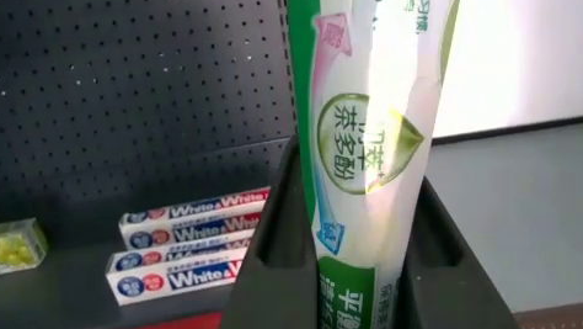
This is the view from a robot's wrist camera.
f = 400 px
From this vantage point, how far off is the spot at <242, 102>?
62.7 cm

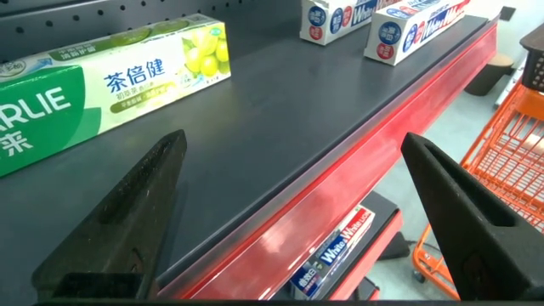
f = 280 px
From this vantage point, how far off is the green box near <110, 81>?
19.5 cm

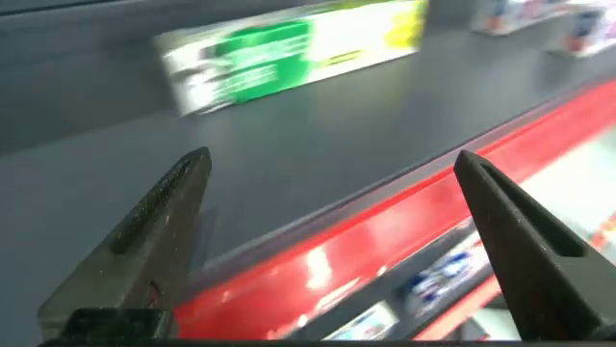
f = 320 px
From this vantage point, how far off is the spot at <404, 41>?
30.4 cm

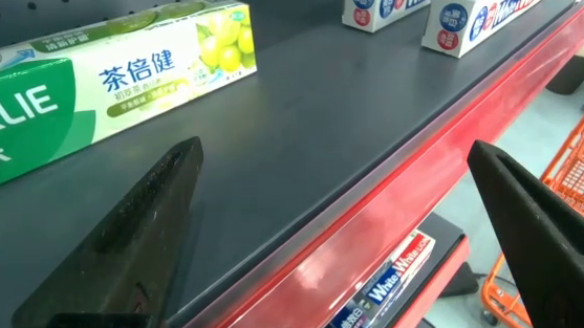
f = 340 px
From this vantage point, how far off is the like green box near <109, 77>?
20.1 cm

